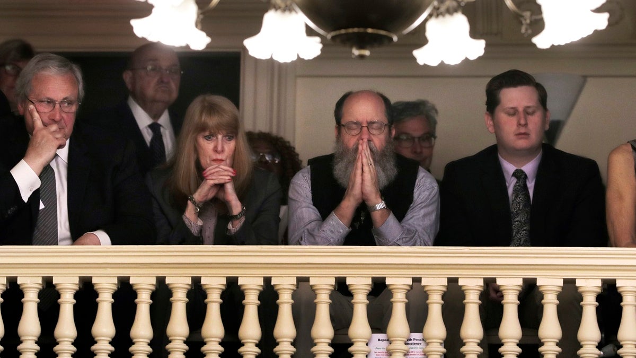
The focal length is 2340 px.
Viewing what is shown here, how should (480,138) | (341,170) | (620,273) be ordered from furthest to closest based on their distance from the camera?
(480,138) → (341,170) → (620,273)

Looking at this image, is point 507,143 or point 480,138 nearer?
point 507,143

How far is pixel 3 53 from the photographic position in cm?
1245

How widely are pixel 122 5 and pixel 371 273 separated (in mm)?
6406

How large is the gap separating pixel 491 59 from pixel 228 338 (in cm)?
538

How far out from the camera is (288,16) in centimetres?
767

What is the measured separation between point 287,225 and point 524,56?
3.09 m

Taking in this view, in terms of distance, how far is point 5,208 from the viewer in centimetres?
969

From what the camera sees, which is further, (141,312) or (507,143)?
(507,143)

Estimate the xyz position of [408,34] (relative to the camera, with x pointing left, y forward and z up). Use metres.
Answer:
(-0.57, 14.62, 0.90)

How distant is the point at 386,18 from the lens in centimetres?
682

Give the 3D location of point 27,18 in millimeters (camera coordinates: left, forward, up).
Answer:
(1872, 15110, 1036)

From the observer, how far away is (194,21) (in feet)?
25.5

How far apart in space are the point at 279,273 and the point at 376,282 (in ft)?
4.87

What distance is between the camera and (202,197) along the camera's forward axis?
1041 centimetres

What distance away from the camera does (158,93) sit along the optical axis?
13.2m

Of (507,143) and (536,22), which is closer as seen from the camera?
(507,143)

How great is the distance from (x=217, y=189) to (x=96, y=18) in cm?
475

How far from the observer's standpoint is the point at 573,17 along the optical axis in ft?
23.8

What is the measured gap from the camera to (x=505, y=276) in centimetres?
884

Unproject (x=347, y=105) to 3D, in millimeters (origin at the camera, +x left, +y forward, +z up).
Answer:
(-141, 11021, 344)

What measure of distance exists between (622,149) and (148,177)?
2327 mm

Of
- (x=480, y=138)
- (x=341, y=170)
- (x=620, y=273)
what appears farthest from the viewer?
(x=480, y=138)
